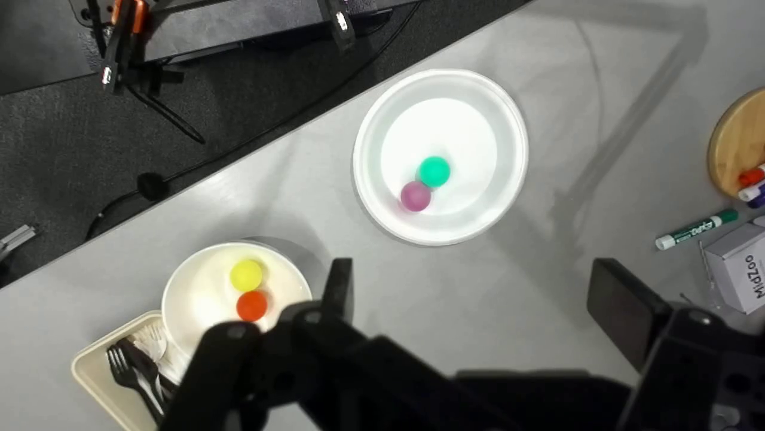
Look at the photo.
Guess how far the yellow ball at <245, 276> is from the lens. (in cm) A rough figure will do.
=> It's 55cm away.
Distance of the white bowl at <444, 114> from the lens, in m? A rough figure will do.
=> It's about 0.56m away.
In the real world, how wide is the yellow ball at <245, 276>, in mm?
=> Probably around 40mm.
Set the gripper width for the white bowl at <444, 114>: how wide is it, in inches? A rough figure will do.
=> About 9in.
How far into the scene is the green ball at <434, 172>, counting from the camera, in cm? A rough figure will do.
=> It's 54cm away.
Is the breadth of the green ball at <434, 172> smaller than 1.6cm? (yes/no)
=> No
